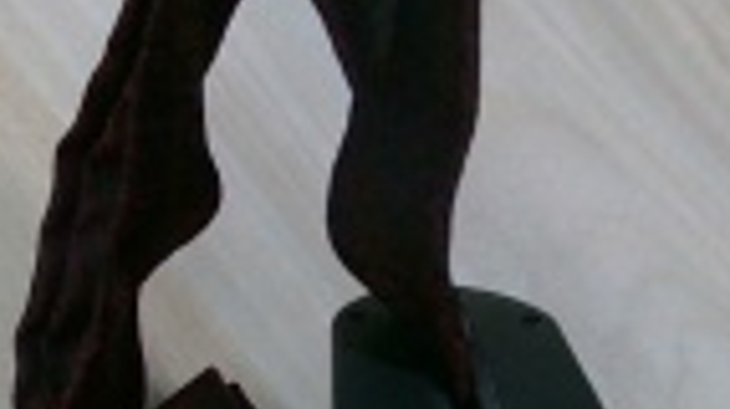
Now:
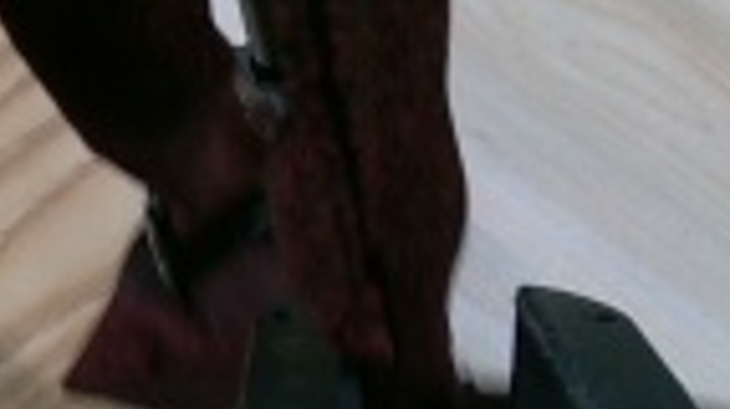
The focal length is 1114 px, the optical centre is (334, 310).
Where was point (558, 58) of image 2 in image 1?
out of view
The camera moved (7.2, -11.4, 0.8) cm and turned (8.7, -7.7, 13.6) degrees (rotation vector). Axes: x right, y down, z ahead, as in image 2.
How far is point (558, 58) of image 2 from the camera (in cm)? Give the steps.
In image 1: out of view, so can't triangulate
Depth by eye ~ 25.0 cm
